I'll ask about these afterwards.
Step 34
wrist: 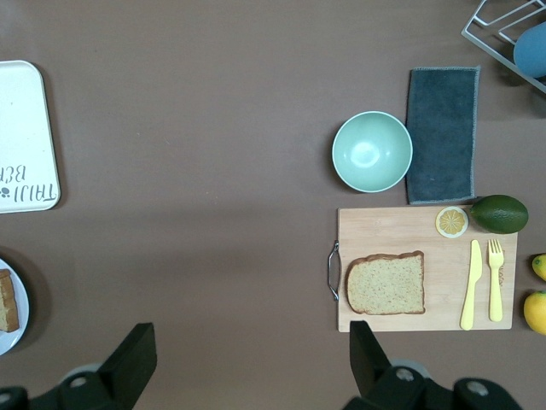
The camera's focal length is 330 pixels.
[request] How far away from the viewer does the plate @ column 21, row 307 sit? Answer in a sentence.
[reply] Relative to the camera, the plate @ column 21, row 307 sits at a depth of 60.5 centimetres.
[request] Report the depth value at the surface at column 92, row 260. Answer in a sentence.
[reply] Looking through the camera, the surface at column 92, row 260 is about 62.5 centimetres away.
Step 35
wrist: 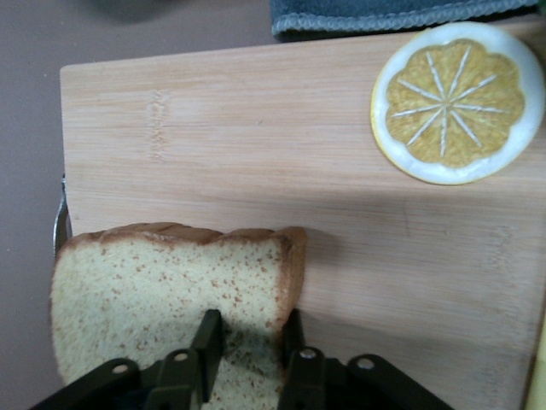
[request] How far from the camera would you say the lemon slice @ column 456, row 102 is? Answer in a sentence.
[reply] Relative to the camera, the lemon slice @ column 456, row 102 sits at a depth of 12.2 centimetres.
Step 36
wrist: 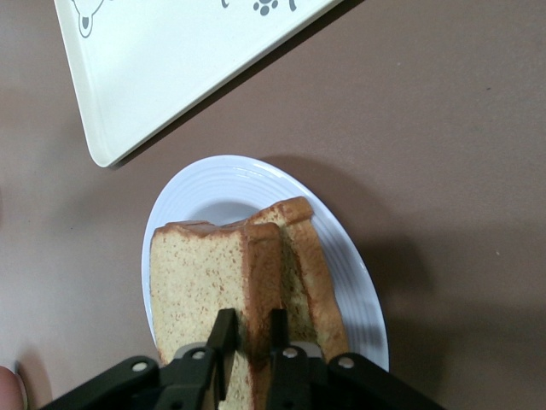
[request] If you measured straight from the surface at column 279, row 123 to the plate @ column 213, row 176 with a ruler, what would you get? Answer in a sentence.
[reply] The Euclidean distance from the surface at column 279, row 123 to the plate @ column 213, row 176 measures 5.8 centimetres.
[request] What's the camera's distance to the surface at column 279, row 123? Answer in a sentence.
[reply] The surface at column 279, row 123 lies at roughly 22.6 centimetres from the camera.
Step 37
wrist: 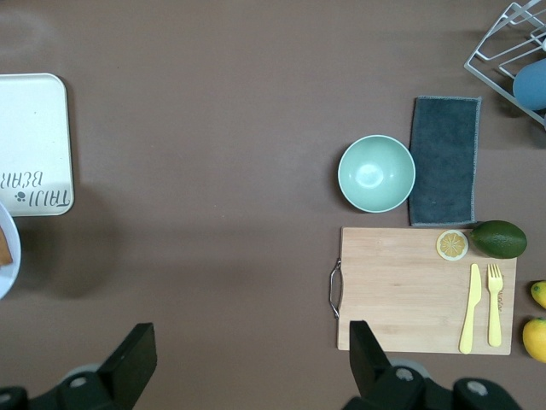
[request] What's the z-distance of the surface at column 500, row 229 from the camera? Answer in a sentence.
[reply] The scene depth at the surface at column 500, row 229 is 55.5 centimetres.
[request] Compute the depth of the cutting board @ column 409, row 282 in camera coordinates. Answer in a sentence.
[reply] The distance from the camera to the cutting board @ column 409, row 282 is 61.8 centimetres.
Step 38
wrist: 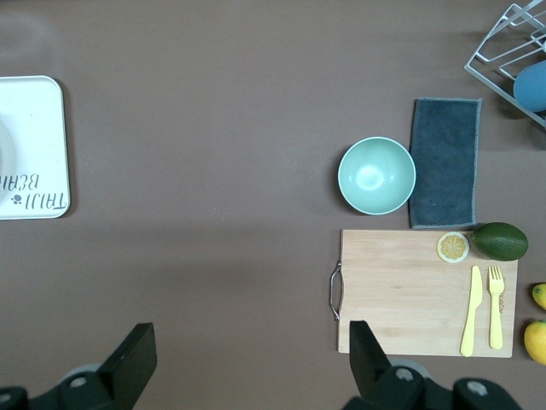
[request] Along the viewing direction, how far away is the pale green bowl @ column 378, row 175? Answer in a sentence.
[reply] By my estimate, the pale green bowl @ column 378, row 175 is 59.8 centimetres from the camera.
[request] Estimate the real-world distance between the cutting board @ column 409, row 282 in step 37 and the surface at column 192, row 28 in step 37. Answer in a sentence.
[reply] The surface at column 192, row 28 in step 37 lies at a distance from the cutting board @ column 409, row 282 in step 37 of about 62.1 centimetres.
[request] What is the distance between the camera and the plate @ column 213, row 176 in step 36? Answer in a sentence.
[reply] The camera is separated from the plate @ column 213, row 176 in step 36 by 22.3 centimetres.
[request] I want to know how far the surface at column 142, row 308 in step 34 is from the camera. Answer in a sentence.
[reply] The camera's distance to the surface at column 142, row 308 in step 34 comes out to 63.4 centimetres.
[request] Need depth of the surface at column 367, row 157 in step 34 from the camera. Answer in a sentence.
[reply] The surface at column 367, row 157 in step 34 is at a depth of 58.3 centimetres.
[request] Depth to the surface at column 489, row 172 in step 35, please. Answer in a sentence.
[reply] Seen from the camera, the surface at column 489, row 172 in step 35 lies at a depth of 12.2 centimetres.
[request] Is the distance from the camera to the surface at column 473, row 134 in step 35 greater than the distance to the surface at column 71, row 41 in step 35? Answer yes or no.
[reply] no
